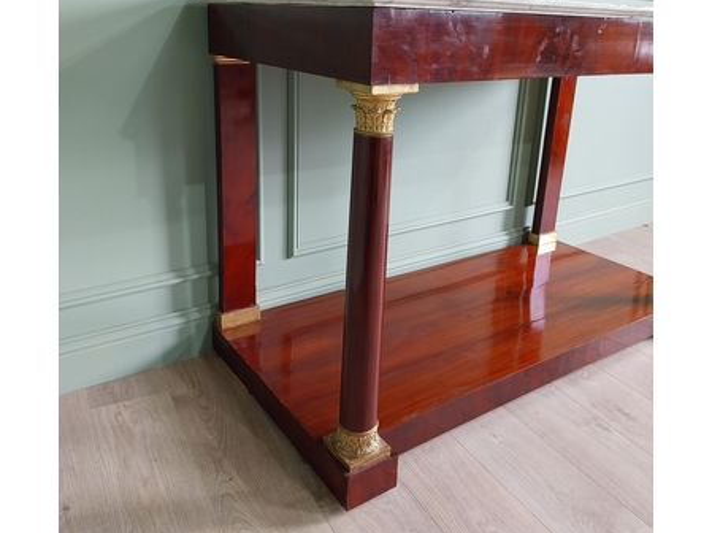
- Is it the spot at pixel (427, 65) or the spot at pixel (176, 329) that's farther from the camera?
- the spot at pixel (176, 329)
- Is it the spot at pixel (427, 116) or the lower shelf located at (440, 349) that's farther from the camera?
- the spot at pixel (427, 116)
- Estimate depth: the spot at pixel (631, 448).
- 1.78 metres
- How far would I have to move to get from the lower shelf located at (440, 349) to the spot at pixel (427, 65) in a straight line?
- 0.76 metres
